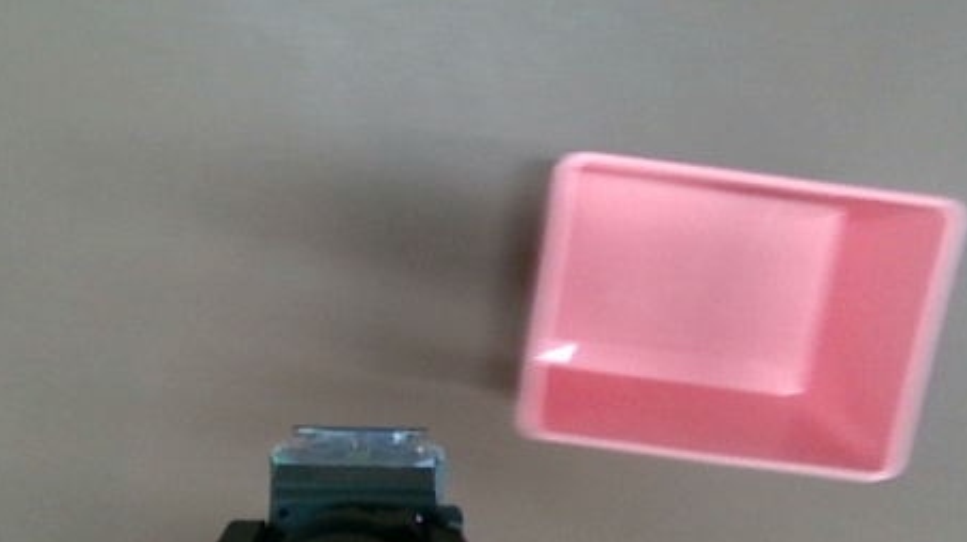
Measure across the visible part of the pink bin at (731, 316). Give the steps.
Actual span ≈ 15.3 cm
Opposite edges: (536, 292), (934, 344)
Span in the image = √((934 − 536)² + (344 − 292)²) = 401 px
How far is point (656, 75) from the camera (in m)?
0.354
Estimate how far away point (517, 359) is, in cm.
38.0
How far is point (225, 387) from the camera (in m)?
0.386
